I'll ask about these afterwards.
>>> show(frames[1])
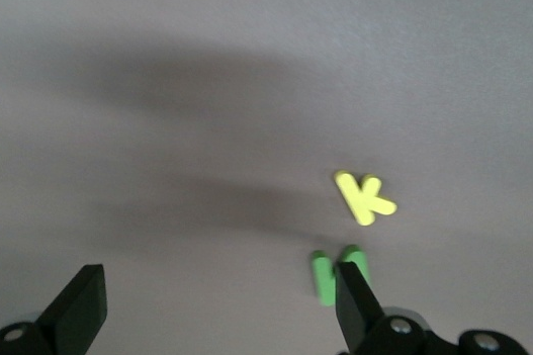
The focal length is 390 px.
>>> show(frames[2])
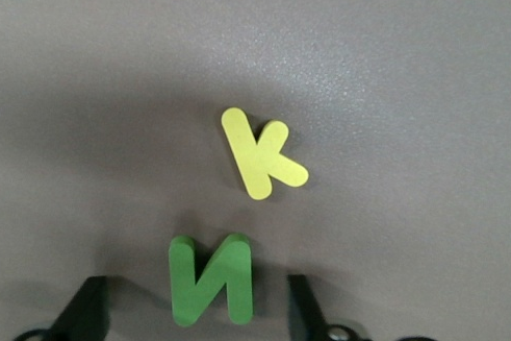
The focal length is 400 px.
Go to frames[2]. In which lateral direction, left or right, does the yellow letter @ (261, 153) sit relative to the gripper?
right
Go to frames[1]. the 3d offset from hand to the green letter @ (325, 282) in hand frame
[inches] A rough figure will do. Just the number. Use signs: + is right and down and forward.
[+2, +2, +2]
